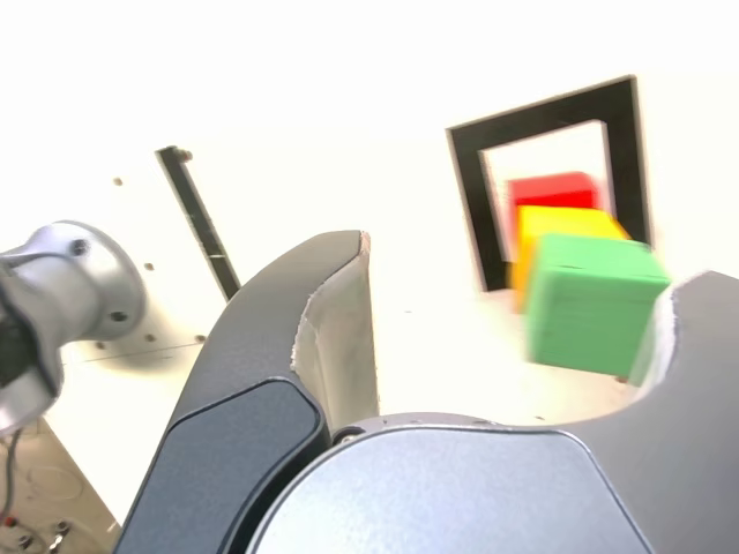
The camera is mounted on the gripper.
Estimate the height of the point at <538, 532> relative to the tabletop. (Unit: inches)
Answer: ~9.3 inches.
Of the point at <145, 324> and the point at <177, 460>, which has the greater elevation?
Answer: The point at <177, 460>.
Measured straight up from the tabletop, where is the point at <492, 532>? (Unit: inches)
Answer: ~9.3 inches.
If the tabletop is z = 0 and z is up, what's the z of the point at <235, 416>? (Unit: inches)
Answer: ~8.8 inches.
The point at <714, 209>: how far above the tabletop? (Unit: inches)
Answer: ~0.0 inches.
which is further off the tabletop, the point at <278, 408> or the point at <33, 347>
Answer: The point at <278, 408>.
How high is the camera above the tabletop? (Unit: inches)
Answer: ~10.7 inches.
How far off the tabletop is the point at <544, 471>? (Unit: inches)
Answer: ~9.0 inches.
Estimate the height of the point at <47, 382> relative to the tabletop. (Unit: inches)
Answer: ~3.2 inches.
